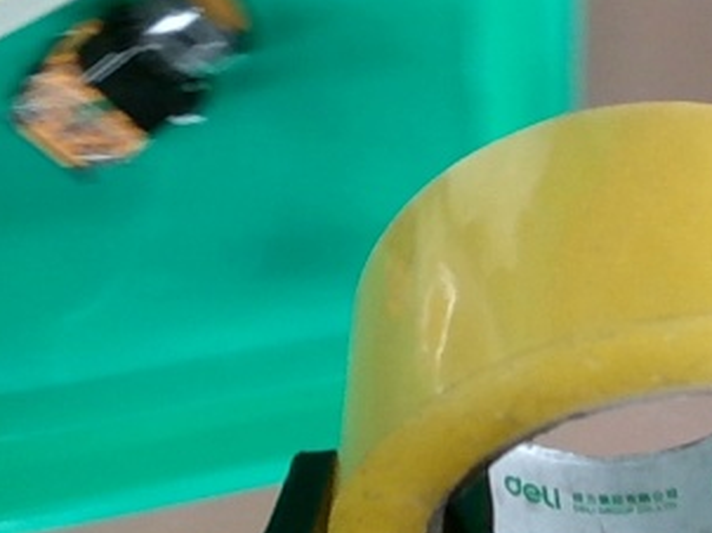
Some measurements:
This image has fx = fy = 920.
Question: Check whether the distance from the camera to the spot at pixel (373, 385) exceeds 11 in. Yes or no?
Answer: no

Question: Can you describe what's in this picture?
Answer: A large roll of yellowish clear packing tape is close to the camera, with a green tray behind it holding a blurry orange and black object.

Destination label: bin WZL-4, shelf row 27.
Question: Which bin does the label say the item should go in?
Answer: The item should go in bin WZL-4.

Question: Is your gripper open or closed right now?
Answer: Open, around a tape roll

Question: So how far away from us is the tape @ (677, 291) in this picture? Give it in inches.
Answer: approximately 4.4 in

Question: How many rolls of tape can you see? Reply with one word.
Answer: One

